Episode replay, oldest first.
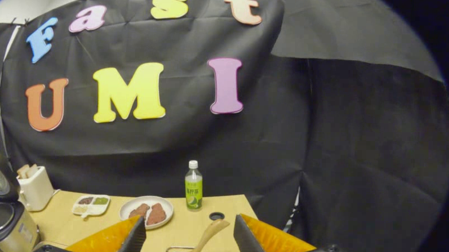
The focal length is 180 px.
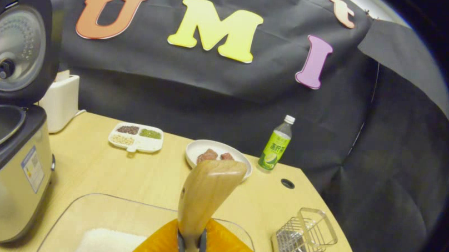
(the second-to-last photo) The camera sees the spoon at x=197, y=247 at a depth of 11.3in.
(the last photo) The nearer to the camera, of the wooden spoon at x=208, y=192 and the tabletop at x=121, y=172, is the wooden spoon.
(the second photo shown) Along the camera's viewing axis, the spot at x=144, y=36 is 22.0in out.
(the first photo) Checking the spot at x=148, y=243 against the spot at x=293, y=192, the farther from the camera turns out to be the spot at x=293, y=192.
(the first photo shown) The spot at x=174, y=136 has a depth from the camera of 31.1in.
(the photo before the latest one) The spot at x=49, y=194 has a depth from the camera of 18.0in.
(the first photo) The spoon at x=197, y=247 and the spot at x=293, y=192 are 31.4in apart.
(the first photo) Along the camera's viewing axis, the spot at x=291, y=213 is 37.0in out.
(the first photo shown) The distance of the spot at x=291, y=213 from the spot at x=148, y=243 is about 35.2in.
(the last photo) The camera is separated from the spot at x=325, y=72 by 30.2in.
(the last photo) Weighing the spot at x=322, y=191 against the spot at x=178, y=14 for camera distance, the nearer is the spot at x=178, y=14.
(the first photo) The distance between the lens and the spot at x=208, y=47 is 32.4in.
